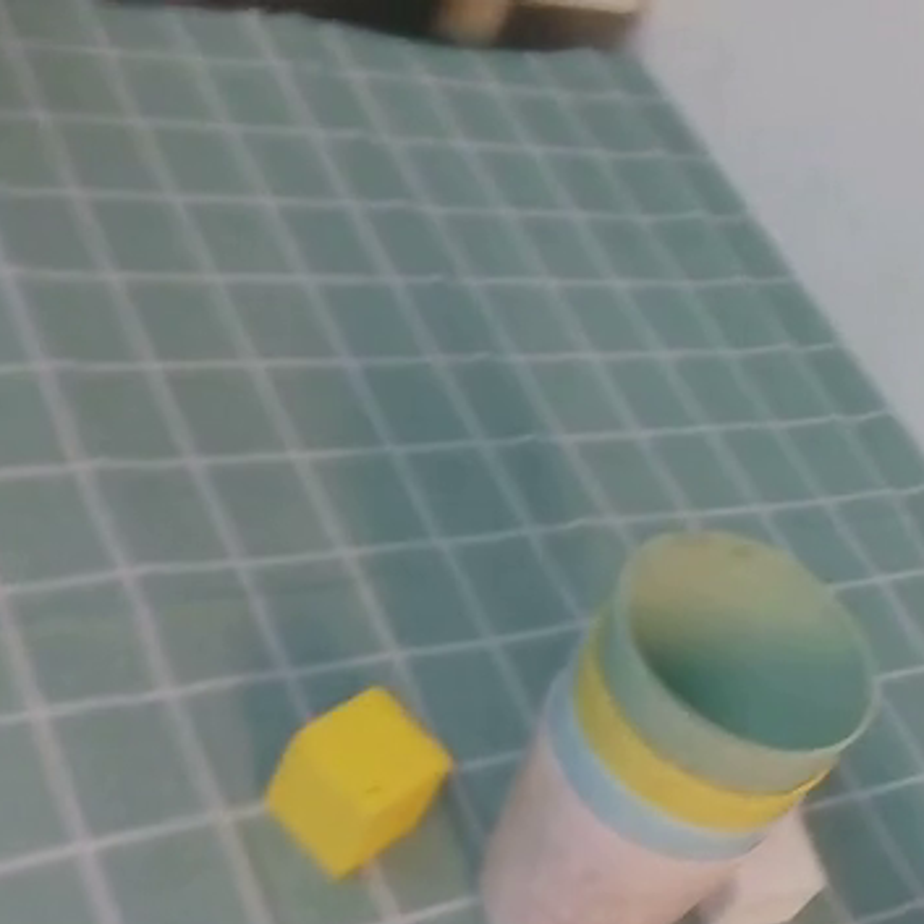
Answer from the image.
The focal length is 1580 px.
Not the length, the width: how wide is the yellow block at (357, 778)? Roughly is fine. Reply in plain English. The yellow block at (357, 778) is roughly 5 centimeters across.
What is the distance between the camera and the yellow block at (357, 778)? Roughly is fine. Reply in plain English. Looking through the camera, the yellow block at (357, 778) is about 45 centimeters away.
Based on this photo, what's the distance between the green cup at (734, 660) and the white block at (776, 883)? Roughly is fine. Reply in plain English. Between the green cup at (734, 660) and the white block at (776, 883), the distance is 10 centimeters.
